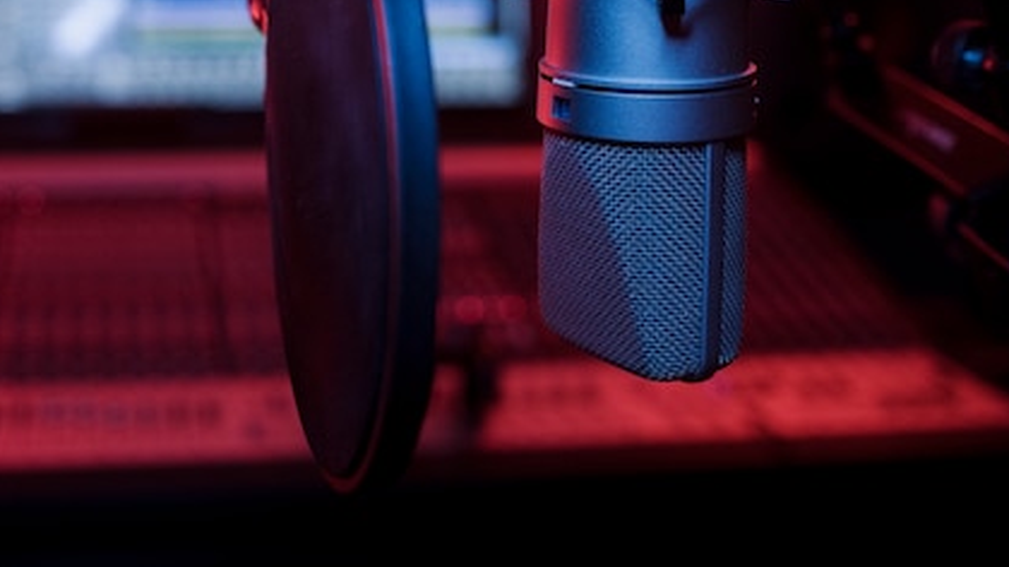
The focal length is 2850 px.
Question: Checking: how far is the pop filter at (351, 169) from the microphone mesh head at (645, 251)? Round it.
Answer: ~9 cm

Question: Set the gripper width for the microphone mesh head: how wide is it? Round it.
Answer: ~6 cm

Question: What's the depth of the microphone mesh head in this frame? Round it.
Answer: ~73 cm

